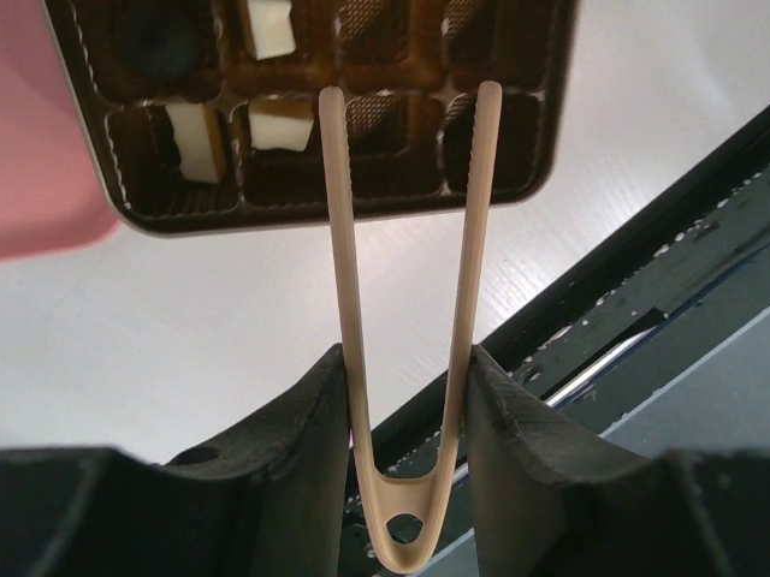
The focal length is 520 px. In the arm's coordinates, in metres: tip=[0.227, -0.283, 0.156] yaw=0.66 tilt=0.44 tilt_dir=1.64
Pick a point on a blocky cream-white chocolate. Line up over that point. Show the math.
Blocky cream-white chocolate: pixel (280, 117)
Spot straight below the gripper: (339, 193)
Error right in the picture ~ -0.026 m
Error up in the picture ~ 0.047 m
Picture right, in the arm's axes = (cos(yaw), sin(yaw)) = (cos(0.66), sin(0.66)) = (0.790, 0.613)
Picture up, in the arm's axes = (-sin(yaw), cos(yaw)) = (-0.613, 0.790)
Move = error right * picture right + error up * picture up = -0.026 * (0.790, 0.613) + 0.047 * (-0.613, 0.790) = (-0.049, 0.021) m
Target = tip + move = (0.227, -0.283) + (-0.049, 0.021) = (0.178, -0.262) m
Length of the move = sqrt((-0.049)**2 + 0.021**2) = 0.053 m
Lined up before the move (within 0.02 m)? 0.053 >= 0.02, so no
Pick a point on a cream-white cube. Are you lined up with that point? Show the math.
Cream-white cube: pixel (270, 41)
Spot straight below the gripper: (339, 193)
Error right in the picture ~ -0.027 m
Error up in the picture ~ 0.075 m
Picture right, in the arm's axes = (cos(yaw), sin(yaw)) = (cos(0.66), sin(0.66)) = (0.790, 0.613)
Picture up, in the arm's axes = (-sin(yaw), cos(yaw)) = (-0.613, 0.790)
Move = error right * picture right + error up * picture up = -0.027 * (0.790, 0.613) + 0.075 * (-0.613, 0.790) = (-0.067, 0.043) m
Target = tip + move = (0.227, -0.283) + (-0.067, 0.043) = (0.160, -0.240) m
Length of the move = sqrt((-0.067)**2 + 0.043**2) = 0.080 m
Lined up (within 0.02 m)? 0.080 >= 0.02, so no
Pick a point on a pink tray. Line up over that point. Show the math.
Pink tray: pixel (0, 192)
Spot straight below the gripper: (339, 193)
Error right in the picture ~ -0.152 m
Error up in the picture ~ 0.015 m
Picture right, in the arm's axes = (cos(yaw), sin(yaw)) = (cos(0.66), sin(0.66)) = (0.790, 0.613)
Picture up, in the arm's axes = (-sin(yaw), cos(yaw)) = (-0.613, 0.790)
Move = error right * picture right + error up * picture up = -0.152 * (0.790, 0.613) + 0.015 * (-0.613, 0.790) = (-0.129, -0.081) m
Target = tip + move = (0.227, -0.283) + (-0.129, -0.081) = (0.098, -0.364) m
Length of the move = sqrt((-0.129)**2 + (-0.081)**2) = 0.152 m
Lined up before the move (within 0.02 m)? 0.152 >= 0.02, so no
